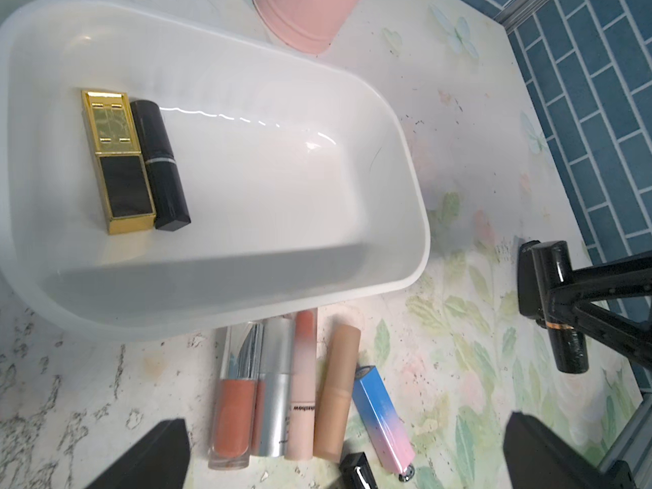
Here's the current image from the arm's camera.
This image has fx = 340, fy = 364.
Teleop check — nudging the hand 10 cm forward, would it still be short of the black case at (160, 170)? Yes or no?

yes

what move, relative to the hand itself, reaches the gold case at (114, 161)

12.9 cm to the left, 3.4 cm up and 12.4 cm forward, relative to the hand.

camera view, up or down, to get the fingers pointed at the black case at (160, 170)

It's up.

